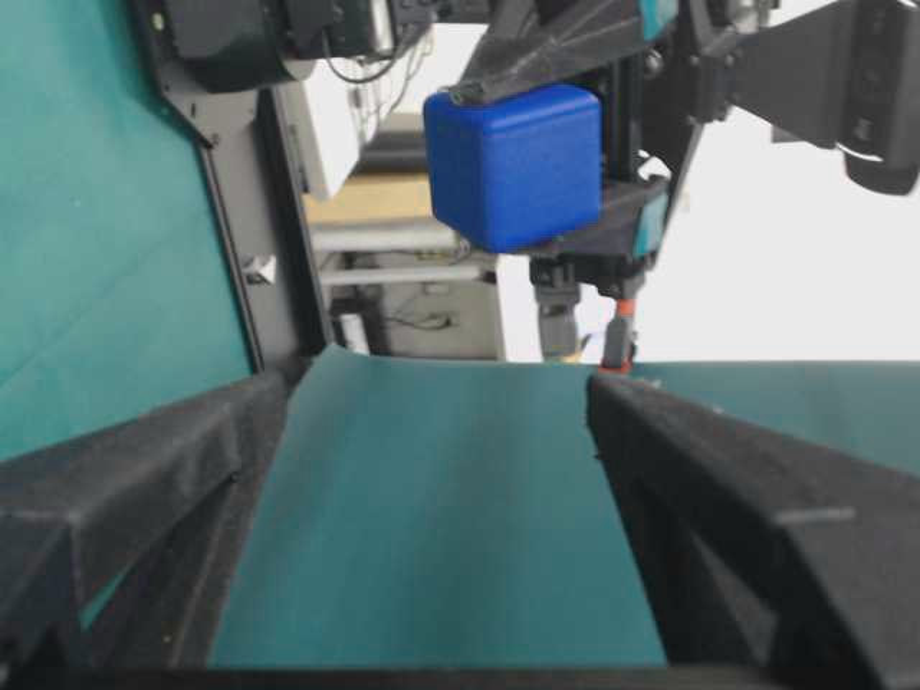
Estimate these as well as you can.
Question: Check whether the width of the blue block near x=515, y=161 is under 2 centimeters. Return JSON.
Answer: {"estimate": false}

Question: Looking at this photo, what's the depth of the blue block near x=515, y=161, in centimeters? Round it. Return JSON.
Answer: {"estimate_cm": 26}

